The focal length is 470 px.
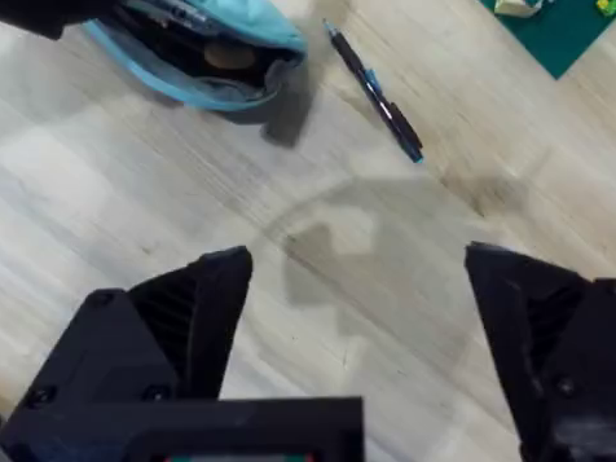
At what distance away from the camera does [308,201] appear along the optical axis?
42.0 centimetres

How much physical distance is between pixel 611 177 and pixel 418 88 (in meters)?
0.19

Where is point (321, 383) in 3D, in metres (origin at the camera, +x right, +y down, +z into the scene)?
(0.013, 0.140, 0.437)

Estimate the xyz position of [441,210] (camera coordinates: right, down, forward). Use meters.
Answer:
(0.120, -0.019, 0.415)

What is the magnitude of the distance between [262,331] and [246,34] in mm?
249

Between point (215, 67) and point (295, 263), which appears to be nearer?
point (215, 67)

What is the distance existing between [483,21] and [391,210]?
18.3 cm

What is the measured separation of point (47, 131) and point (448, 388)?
42.0 cm

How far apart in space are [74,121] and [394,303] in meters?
0.32

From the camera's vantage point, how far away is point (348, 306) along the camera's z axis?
428 mm

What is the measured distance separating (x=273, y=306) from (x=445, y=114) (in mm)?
229

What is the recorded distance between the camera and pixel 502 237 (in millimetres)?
415

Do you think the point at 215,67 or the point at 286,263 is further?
the point at 286,263

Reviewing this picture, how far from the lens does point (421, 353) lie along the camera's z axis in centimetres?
43.0

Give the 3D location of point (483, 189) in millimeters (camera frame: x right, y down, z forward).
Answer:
(157, -37, 411)

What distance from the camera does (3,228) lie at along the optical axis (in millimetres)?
435

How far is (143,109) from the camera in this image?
16.48 inches

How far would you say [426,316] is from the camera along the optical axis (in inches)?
16.77

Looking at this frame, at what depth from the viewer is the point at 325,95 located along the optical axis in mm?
409

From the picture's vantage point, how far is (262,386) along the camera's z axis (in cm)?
44.0

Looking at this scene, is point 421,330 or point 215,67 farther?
point 421,330
